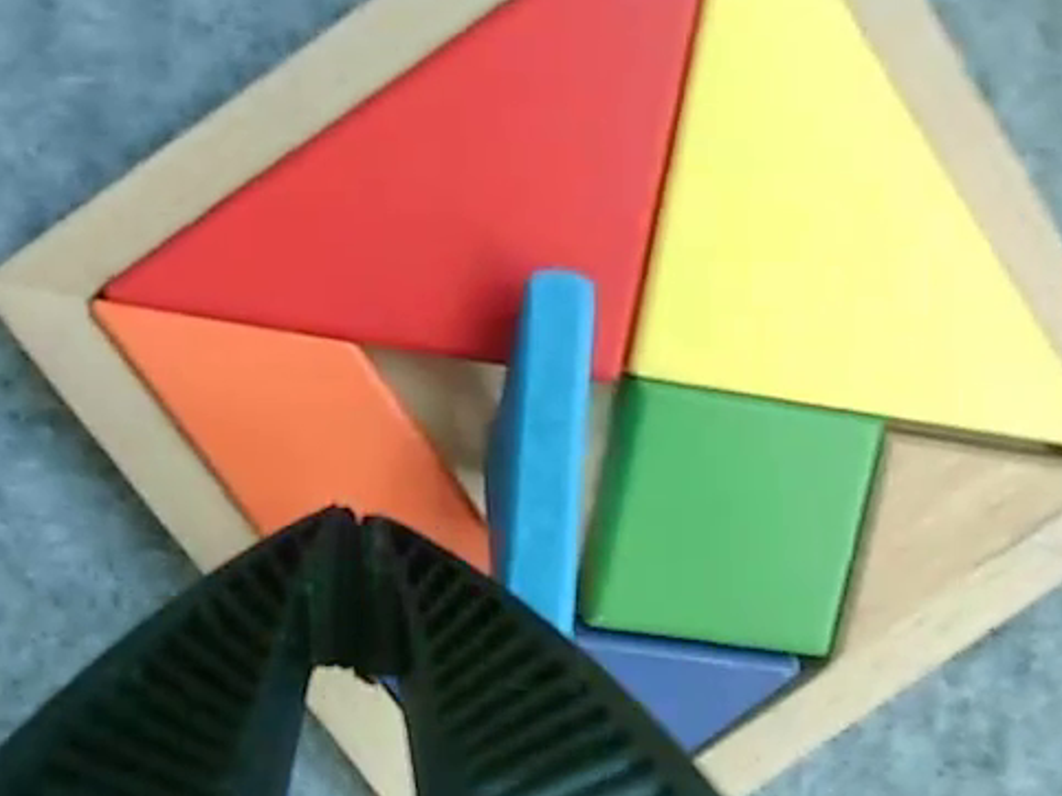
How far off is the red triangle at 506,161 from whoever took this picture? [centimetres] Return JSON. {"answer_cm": 12.7}
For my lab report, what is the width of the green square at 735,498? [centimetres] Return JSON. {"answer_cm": 3.6}
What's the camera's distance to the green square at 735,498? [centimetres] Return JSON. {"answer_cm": 13.5}
